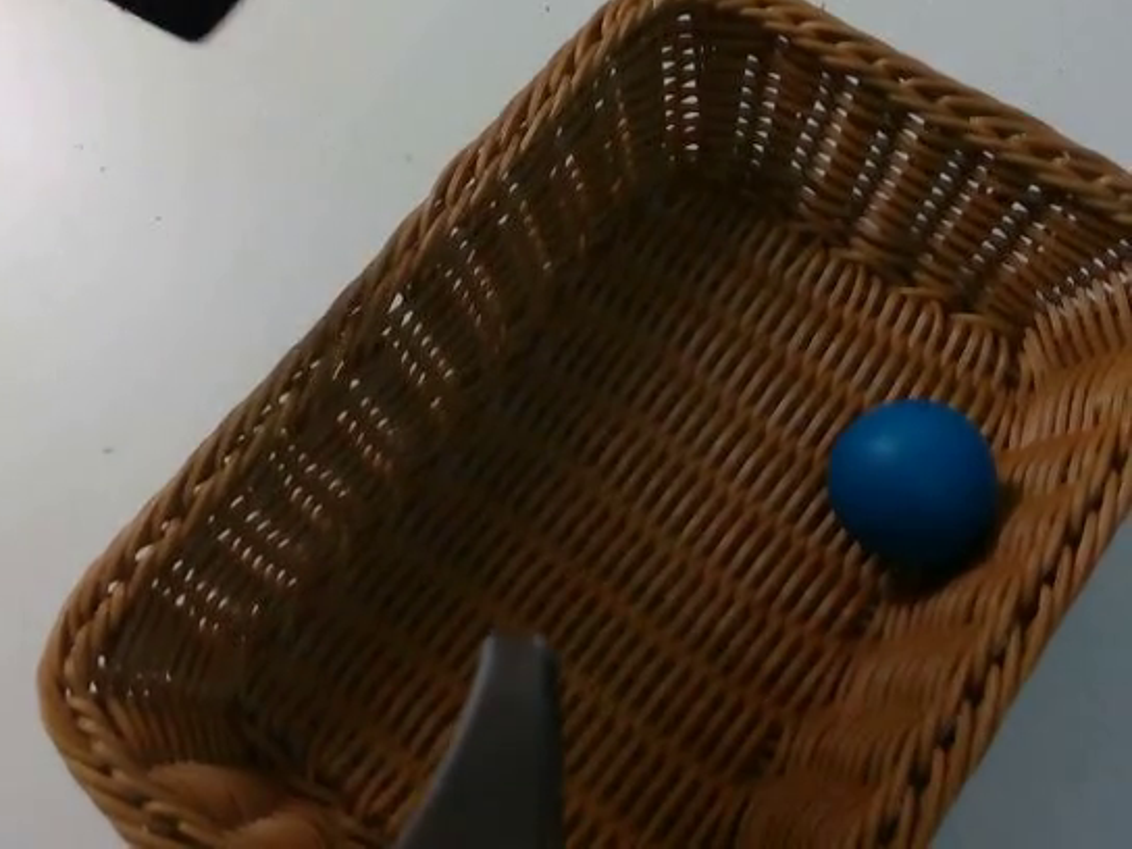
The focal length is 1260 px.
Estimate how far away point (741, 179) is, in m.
0.422
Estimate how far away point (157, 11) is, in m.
0.270
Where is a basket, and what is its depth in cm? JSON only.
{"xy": [406, 477], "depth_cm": 38.8}
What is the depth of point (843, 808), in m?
0.301
